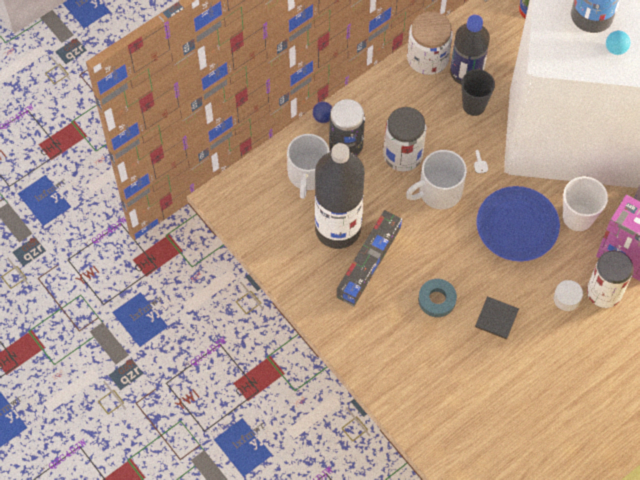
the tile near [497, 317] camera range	291 centimeters.
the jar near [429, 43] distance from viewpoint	304 centimeters.
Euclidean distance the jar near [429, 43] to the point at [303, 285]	53 centimeters.
